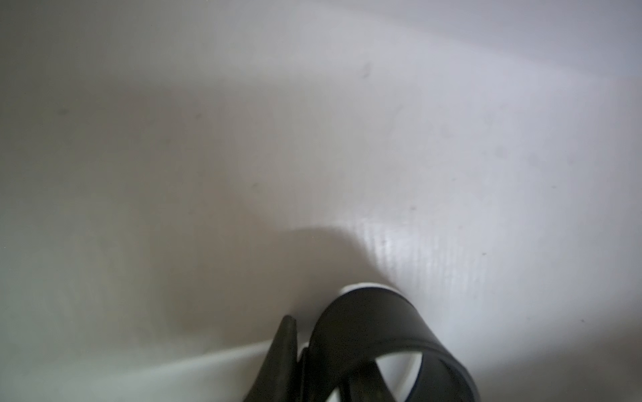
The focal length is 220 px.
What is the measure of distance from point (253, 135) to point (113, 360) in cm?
9.7

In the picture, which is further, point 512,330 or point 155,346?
point 512,330

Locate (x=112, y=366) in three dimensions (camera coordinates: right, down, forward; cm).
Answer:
(-8.0, 6.0, 8.6)

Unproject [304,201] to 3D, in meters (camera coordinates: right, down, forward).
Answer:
(-0.006, 0.000, 0.083)

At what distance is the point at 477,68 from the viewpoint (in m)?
0.080

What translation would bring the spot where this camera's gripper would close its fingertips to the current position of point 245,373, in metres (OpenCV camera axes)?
(-0.033, 0.021, 0.004)

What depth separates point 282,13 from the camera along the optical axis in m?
0.066

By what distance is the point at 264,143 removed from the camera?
0.245ft

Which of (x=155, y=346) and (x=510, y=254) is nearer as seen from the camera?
(x=155, y=346)

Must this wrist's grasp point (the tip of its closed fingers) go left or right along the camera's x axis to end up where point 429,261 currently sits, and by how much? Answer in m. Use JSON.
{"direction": "right", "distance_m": 0.049}

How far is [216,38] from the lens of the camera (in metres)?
0.065

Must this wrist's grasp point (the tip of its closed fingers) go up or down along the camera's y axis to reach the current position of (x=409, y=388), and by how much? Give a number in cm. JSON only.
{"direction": "down", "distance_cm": 4.1}

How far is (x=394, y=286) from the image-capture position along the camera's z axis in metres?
0.102

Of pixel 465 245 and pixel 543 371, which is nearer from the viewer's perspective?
pixel 465 245

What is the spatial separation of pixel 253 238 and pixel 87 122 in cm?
5.8

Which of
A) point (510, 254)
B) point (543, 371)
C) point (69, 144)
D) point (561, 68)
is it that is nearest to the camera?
point (69, 144)

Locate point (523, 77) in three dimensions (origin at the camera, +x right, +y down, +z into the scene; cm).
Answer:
(7.8, -4.3, 8.5)

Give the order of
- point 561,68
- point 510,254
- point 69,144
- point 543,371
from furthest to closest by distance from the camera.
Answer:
1. point 543,371
2. point 510,254
3. point 561,68
4. point 69,144

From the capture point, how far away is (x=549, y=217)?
0.107 metres

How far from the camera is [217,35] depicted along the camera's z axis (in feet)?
0.212

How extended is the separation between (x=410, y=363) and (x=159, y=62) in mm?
154

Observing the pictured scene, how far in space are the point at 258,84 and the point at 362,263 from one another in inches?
2.94

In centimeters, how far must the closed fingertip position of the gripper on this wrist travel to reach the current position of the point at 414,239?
5.4

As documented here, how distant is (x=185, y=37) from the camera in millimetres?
63

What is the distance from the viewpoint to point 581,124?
96 millimetres

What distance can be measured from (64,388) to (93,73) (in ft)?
0.353

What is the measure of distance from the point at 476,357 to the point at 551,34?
0.485ft
